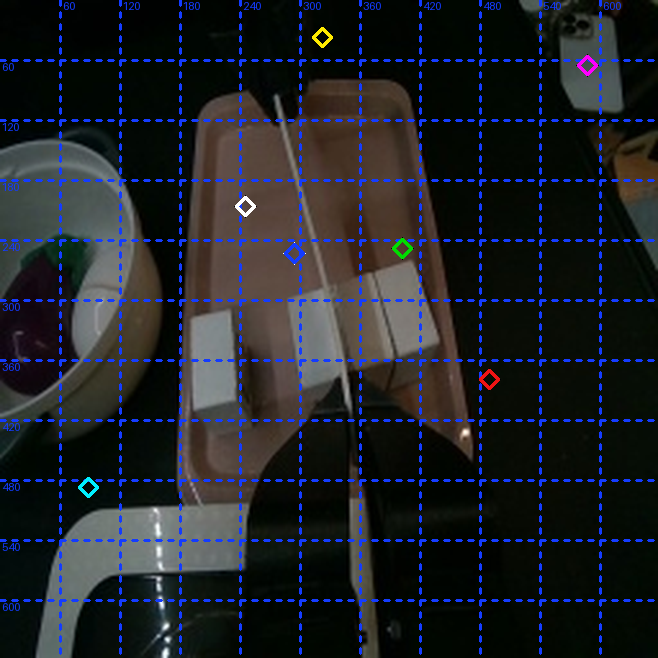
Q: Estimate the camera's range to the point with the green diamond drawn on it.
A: approx. 257 mm
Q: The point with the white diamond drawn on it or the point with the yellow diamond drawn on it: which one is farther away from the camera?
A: the point with the yellow diamond drawn on it
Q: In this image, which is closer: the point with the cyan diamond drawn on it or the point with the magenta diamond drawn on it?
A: the point with the cyan diamond drawn on it
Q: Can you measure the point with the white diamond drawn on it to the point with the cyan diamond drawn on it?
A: approx. 154 mm
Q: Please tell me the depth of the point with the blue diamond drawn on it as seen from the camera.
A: approx. 255 mm
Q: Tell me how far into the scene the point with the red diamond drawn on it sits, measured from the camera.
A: approx. 231 mm
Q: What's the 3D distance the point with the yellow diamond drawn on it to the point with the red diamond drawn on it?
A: approx. 239 mm
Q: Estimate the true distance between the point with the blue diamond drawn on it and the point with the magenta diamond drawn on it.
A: approx. 487 mm
